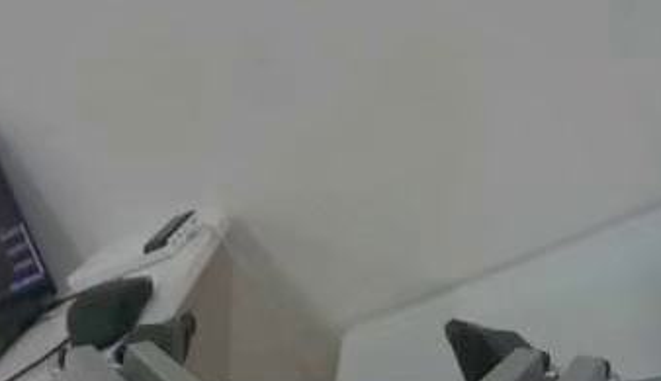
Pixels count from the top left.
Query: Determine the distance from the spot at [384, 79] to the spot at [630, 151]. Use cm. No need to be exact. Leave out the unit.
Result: 28
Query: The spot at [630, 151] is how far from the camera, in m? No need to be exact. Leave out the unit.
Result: 0.71
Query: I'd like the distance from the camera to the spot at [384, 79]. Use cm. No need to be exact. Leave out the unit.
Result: 71
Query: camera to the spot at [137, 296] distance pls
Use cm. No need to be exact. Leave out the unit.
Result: 59
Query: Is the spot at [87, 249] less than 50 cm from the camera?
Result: no
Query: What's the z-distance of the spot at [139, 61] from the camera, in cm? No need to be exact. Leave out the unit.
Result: 74
